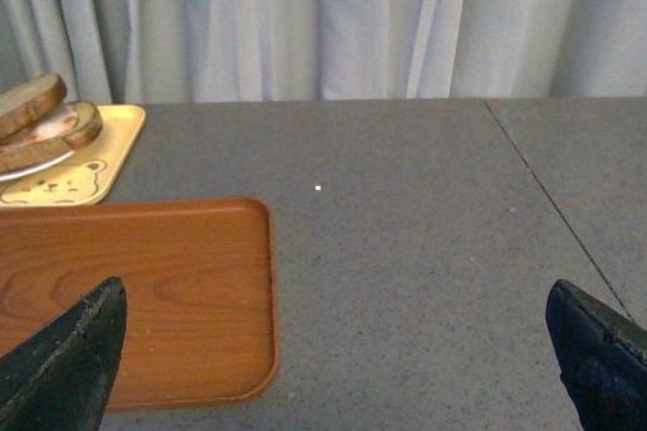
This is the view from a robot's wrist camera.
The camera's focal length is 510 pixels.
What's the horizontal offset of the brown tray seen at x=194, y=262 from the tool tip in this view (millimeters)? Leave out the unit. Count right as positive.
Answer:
-98
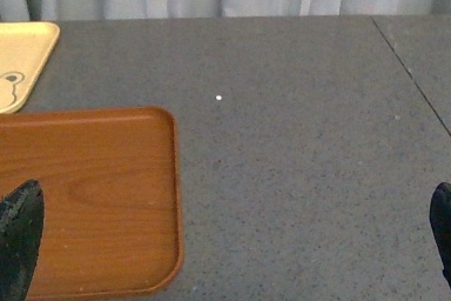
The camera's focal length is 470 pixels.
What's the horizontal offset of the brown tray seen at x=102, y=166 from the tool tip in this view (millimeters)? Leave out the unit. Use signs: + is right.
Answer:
-102
